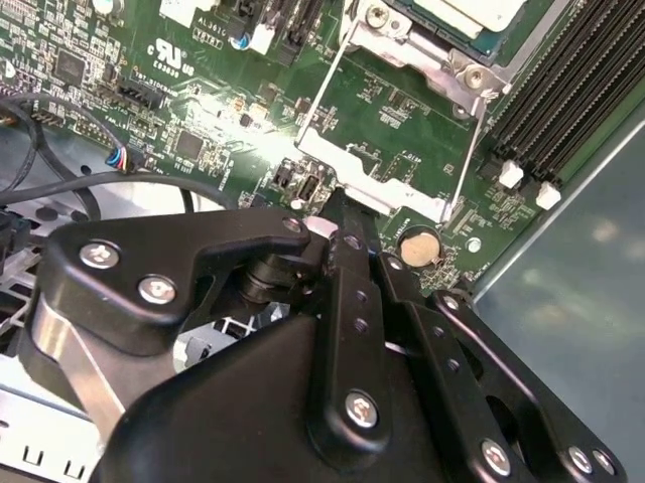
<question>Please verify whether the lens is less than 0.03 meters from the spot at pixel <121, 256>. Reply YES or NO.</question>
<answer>NO.</answer>
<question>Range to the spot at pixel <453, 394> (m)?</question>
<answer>0.075 meters.</answer>
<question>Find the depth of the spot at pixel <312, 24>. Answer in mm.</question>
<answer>158 millimeters.</answer>
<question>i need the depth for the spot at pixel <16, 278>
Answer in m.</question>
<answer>0.186 meters.</answer>
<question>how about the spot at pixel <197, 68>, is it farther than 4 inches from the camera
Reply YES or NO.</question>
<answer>YES.</answer>
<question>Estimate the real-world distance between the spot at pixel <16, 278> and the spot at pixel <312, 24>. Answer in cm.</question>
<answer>17.7 centimeters.</answer>
